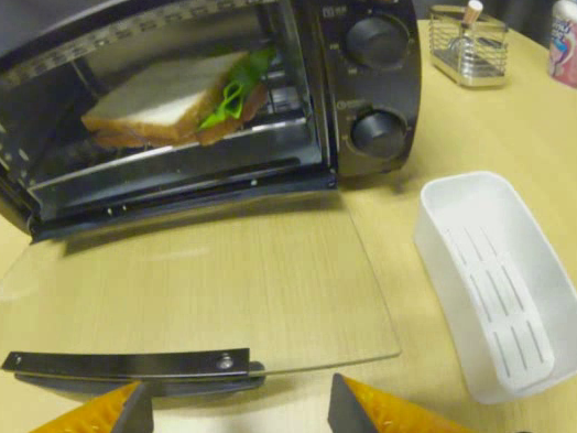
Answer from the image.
**Locate a black toaster oven with one point.**
188,91

**closest to cam between the surface at 404,132 and the surface at 434,157?**
the surface at 404,132

**Need depth of the surface at 493,242 from the camera. I need it in m.**
About 0.245 m from the camera.

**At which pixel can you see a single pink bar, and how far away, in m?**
I can't spot any single pink bar.

**Give a pixel on a white oblong tray, and its distance along the optical axis in m.**
502,284, 0.223 m

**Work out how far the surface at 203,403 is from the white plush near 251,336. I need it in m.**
I can't find the white plush in this picture.

